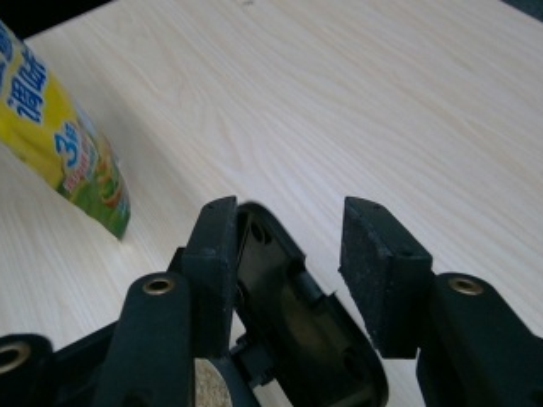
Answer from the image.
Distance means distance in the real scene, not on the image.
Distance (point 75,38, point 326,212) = 345 mm
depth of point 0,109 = 177 mm
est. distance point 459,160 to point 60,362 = 327 mm
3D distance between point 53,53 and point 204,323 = 432 mm
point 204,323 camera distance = 76 mm
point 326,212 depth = 293 mm
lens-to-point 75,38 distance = 404 mm
